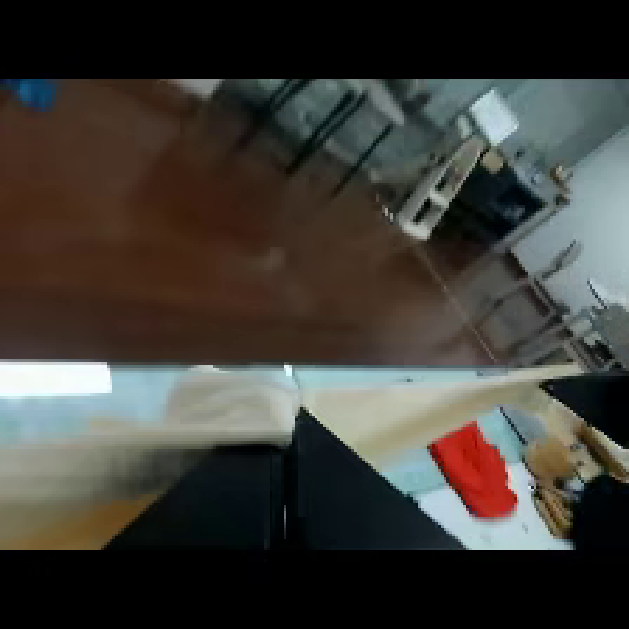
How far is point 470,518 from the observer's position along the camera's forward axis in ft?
4.257

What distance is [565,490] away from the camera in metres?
1.671
